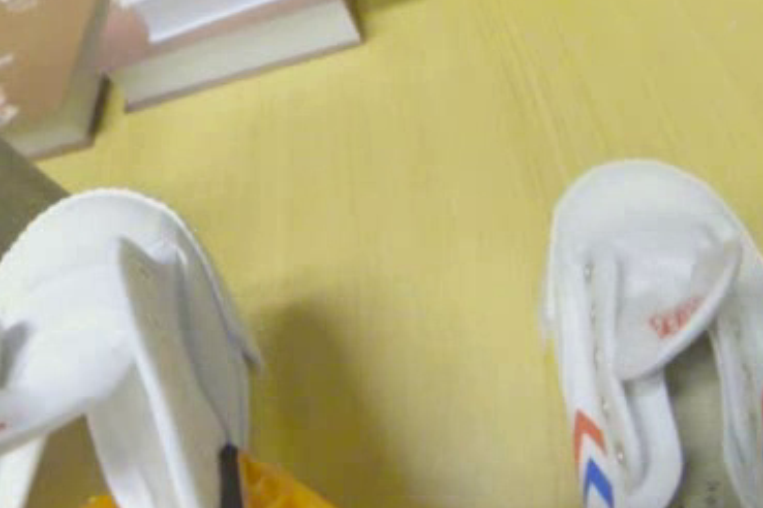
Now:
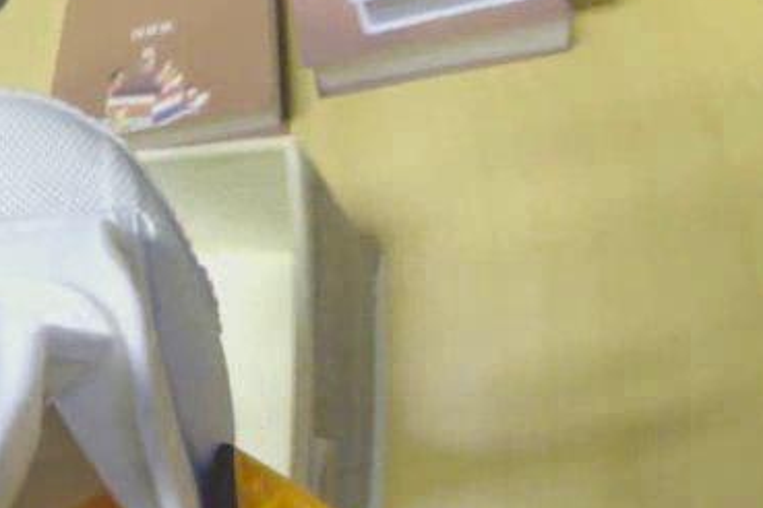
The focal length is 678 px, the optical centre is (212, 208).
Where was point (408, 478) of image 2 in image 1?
hidden
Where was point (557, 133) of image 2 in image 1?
[334, 121]
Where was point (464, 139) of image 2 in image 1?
[237, 135]
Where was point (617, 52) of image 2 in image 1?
[420, 43]
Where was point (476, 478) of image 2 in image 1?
hidden
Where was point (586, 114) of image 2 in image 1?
[369, 100]
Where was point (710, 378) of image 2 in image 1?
[506, 383]
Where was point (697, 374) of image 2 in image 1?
[487, 377]
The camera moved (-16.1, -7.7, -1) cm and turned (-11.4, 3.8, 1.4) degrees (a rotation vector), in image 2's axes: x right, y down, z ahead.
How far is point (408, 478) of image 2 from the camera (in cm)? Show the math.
In image 1: hidden, so can't triangulate
Depth ≈ 31.9 cm
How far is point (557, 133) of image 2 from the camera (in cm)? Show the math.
In image 1: (334, 121)
Lens distortion: too large to triangulate
Depth ≈ 36.0 cm
